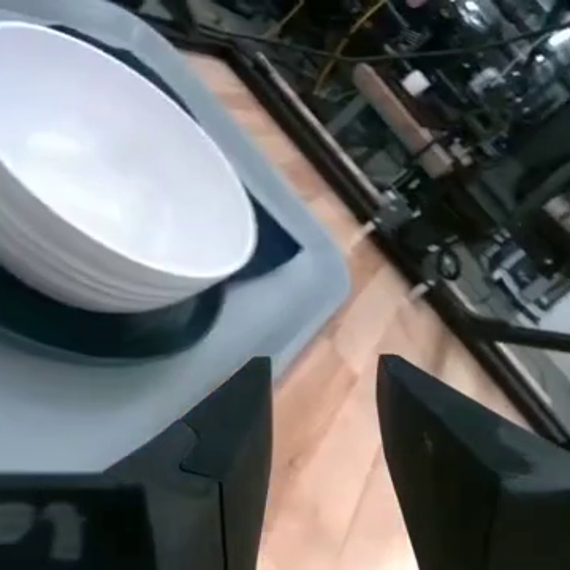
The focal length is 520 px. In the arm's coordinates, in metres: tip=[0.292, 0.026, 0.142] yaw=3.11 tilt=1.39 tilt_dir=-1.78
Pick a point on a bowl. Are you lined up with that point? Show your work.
Bowl: pixel (92, 176)
Where the gripper would land if lowered straight down: below the image
Error right in the image: about -0.061 m
Error up in the image: about 0.191 m
Image right, in the arm's axes = (cos(yaw), sin(yaw)) = (cos(3.11), sin(3.11)) = (-1.000, 0.032)
Image up, in the arm's axes = (-sin(yaw), cos(yaw)) = (-0.032, -1.000)
Move = error right * image right + error up * image up = -0.061 * (-1.000, 0.032) + 0.191 * (-0.032, -1.000) = (0.055, -0.193) m
Target = tip + move = (0.292, 0.026) + (0.055, -0.193) = (0.347, -0.167) m
Length of the move = sqrt(0.055^2 + (-0.193)^2) = 0.201 m
Lined up (within 0.02 m)? 0.201 >= 0.02, so no
